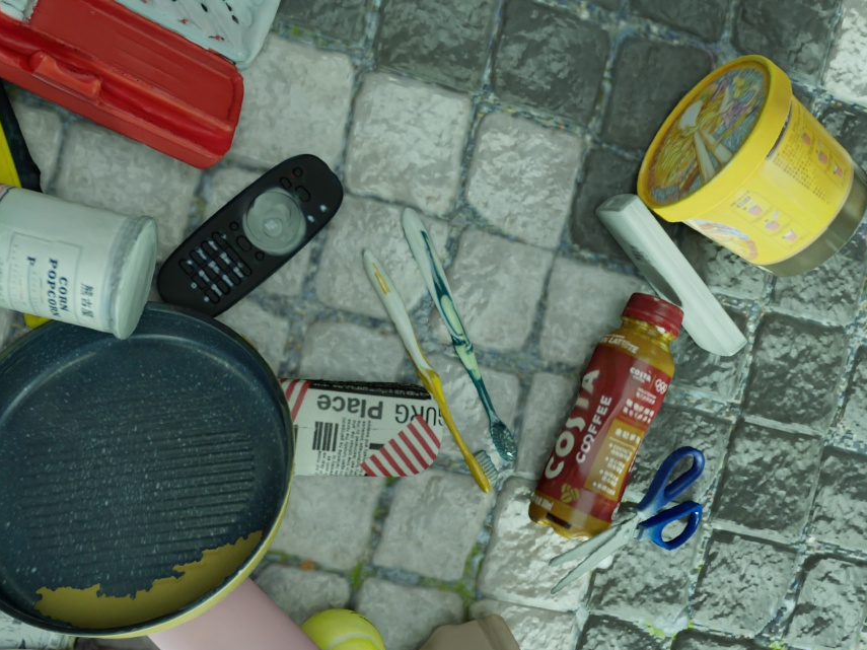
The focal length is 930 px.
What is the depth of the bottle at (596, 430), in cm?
64.7
